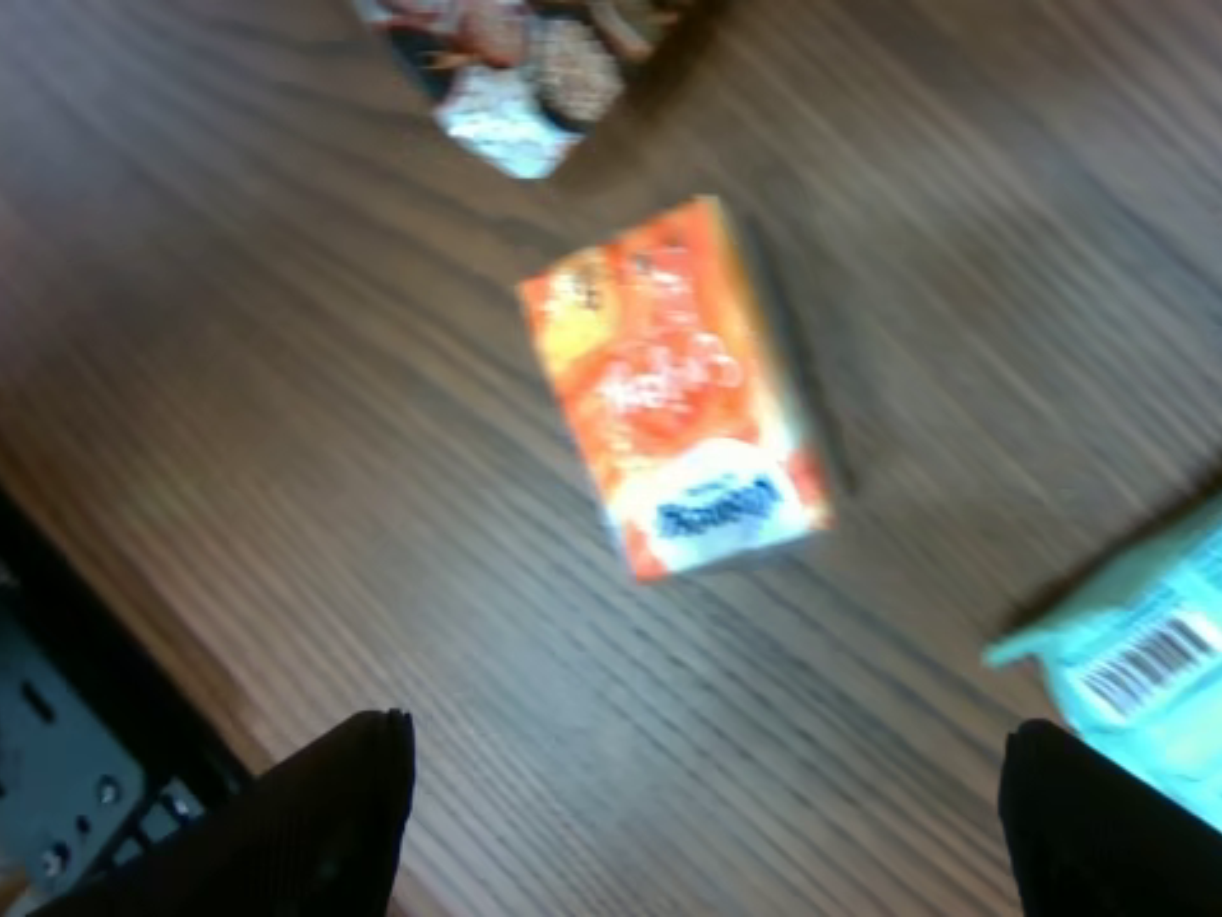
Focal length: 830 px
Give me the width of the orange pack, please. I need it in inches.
Looks like 1.9 inches.

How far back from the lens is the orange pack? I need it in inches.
I'd estimate 7.0 inches.

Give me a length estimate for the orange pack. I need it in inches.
It comes to about 2.9 inches.

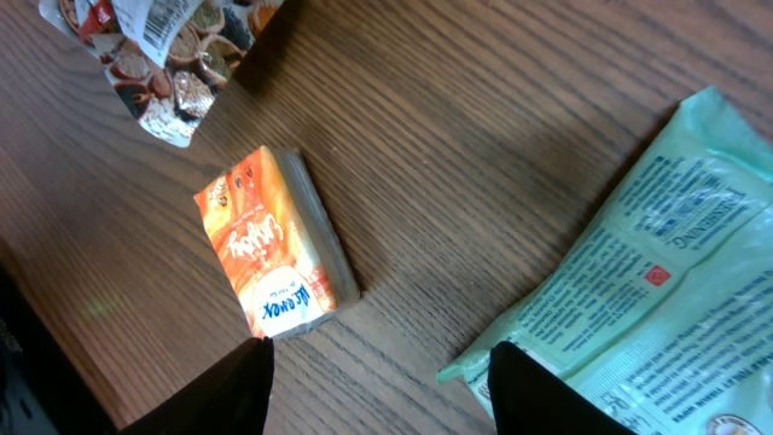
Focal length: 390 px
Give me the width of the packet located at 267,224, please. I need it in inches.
Looks like 2.0 inches.

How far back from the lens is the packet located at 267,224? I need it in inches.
I'd estimate 6.4 inches.

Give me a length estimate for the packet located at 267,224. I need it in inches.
It comes to about 3.0 inches.

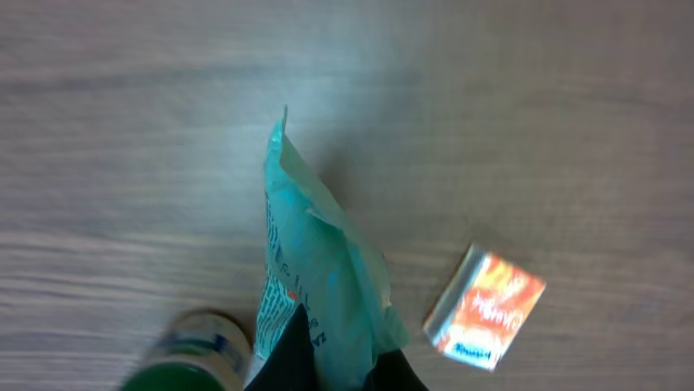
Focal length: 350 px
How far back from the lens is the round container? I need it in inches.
I'd estimate 7.8 inches.

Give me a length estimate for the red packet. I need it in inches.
It comes to about 3.0 inches.

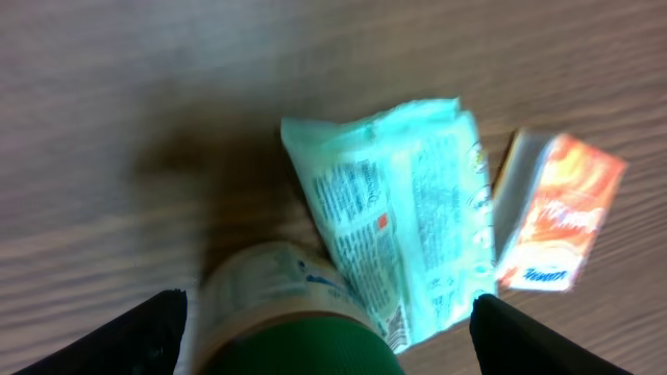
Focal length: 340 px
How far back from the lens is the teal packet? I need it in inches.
I'd estimate 5.1 inches.

